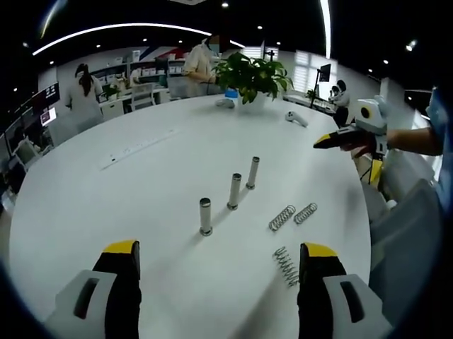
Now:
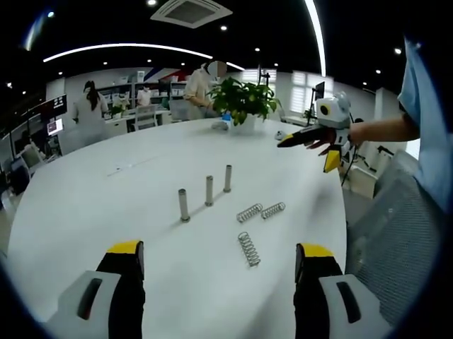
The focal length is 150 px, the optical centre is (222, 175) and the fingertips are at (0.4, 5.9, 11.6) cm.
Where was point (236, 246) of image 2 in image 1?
[272, 262]
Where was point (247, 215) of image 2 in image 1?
[279, 221]
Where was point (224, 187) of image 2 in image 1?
[246, 182]
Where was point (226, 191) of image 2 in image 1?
[250, 188]
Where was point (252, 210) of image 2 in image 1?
[284, 214]
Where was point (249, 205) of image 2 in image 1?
[280, 208]
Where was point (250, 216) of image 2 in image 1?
[283, 222]
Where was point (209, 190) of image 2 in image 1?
[234, 191]
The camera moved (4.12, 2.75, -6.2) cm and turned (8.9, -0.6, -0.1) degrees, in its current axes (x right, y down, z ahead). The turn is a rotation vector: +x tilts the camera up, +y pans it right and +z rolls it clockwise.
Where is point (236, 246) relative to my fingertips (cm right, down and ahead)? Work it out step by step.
Match in image 1: (272, 262)
Lens distortion: too large to triangulate
Depth ≈ 19.2 cm
Right of the camera ≈ 2.0 cm
Down from the camera ≈ 9.8 cm
From the fingertips = (right, down, depth) − fingertips = (2.0, 9.8, 19.2) − (0.4, 5.9, 11.6) = (1.6, 3.9, 7.6) cm
Between the fingers? no
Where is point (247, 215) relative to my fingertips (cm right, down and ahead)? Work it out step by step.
Match in image 1: (279, 221)
Lens distortion: too large to triangulate
Depth ≈ 24.3 cm
Right of the camera ≈ 4.2 cm
Down from the camera ≈ 6.6 cm
From the fingertips = (right, down, depth) − fingertips = (4.2, 6.6, 24.3) − (0.4, 5.9, 11.6) = (3.8, 0.7, 12.7) cm
Between the fingers? no
